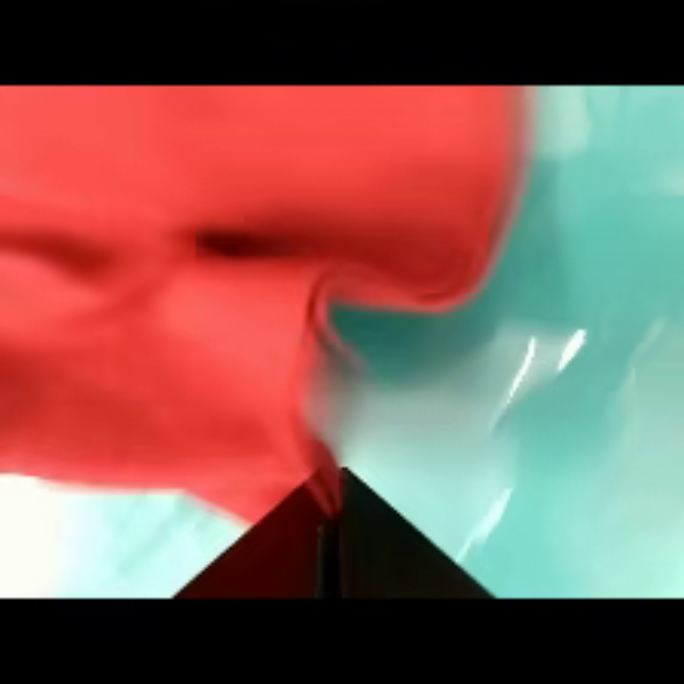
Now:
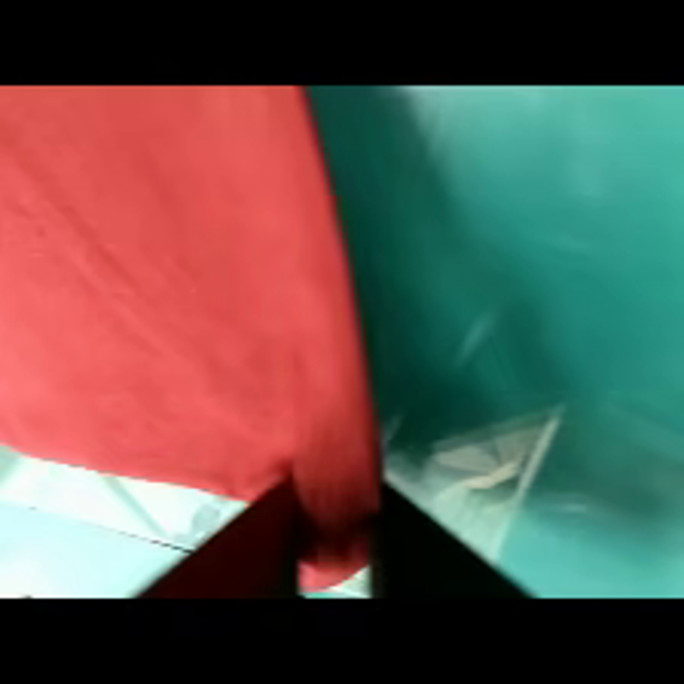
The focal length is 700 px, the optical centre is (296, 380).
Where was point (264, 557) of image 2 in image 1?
on the gripper
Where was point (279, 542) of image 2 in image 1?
on the gripper
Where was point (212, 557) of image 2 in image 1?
on the gripper
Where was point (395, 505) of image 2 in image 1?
on the gripper
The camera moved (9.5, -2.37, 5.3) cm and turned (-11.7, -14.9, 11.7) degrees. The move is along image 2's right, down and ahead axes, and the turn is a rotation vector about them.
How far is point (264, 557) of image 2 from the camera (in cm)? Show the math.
Match in image 1: it moves with the camera, so can't triangulate
Depth ≈ 11.9 cm
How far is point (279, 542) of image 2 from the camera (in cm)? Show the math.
Match in image 1: it moves with the camera, so can't triangulate
Depth ≈ 12.5 cm
